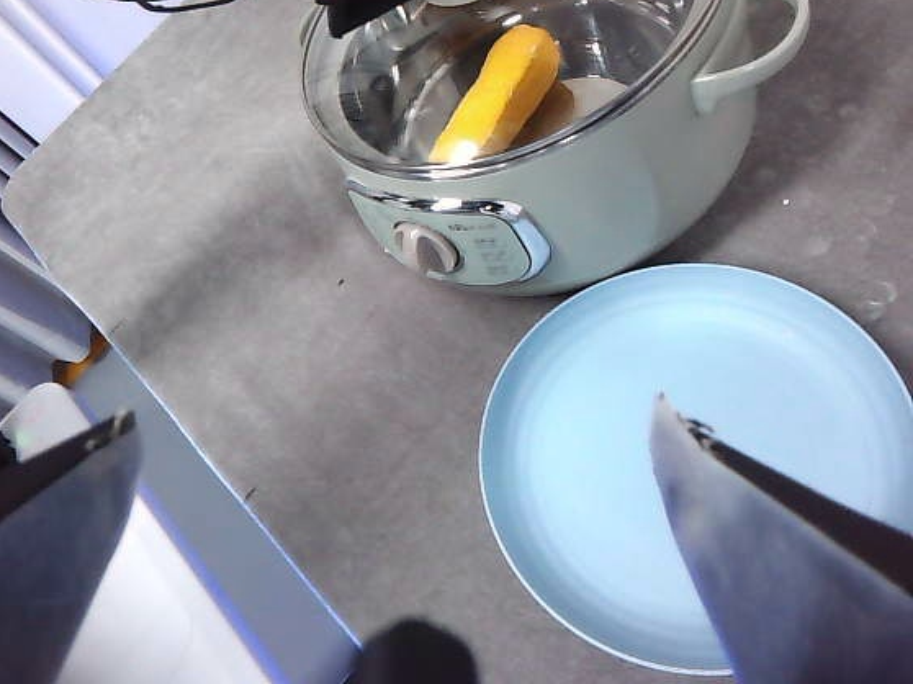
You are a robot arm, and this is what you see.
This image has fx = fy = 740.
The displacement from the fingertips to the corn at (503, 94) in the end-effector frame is sixty-one millimetres right, twenty-two millimetres up and three hundred thirty-eight millimetres forward.
